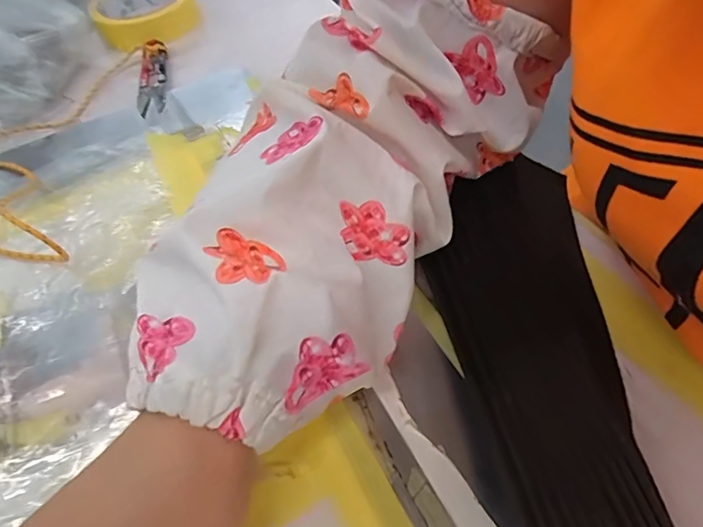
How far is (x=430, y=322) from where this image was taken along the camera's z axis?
0.794 feet

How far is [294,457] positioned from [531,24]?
0.204m

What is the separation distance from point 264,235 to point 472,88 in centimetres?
12.4

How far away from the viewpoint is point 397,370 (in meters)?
0.227

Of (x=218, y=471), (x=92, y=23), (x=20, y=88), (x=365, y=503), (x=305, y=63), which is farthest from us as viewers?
(x=92, y=23)

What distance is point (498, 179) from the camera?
274 millimetres

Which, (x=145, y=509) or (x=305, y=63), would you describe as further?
(x=305, y=63)

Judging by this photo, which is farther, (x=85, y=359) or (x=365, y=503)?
(x=85, y=359)

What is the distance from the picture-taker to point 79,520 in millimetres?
140

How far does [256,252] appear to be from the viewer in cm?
18.8

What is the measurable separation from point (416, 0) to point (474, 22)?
0.089 ft

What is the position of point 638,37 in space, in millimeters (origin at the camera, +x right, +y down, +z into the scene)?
(88, -69, 156)

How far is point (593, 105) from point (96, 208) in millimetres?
274

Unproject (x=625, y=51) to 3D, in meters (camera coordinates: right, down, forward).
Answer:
(0.086, -0.067, 0.161)

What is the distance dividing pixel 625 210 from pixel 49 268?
0.279 m

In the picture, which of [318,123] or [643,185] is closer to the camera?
[643,185]

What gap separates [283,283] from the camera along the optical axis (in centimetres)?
17.4

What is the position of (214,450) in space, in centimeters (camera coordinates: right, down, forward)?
(-4.4, 6.0, 16.1)

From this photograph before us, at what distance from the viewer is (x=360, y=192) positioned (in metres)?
0.198

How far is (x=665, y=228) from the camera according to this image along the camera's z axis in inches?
6.23

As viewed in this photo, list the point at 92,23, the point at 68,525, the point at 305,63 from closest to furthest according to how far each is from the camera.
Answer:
1. the point at 68,525
2. the point at 305,63
3. the point at 92,23

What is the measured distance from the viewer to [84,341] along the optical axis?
24.2 cm

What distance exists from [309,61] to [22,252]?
7.78 inches
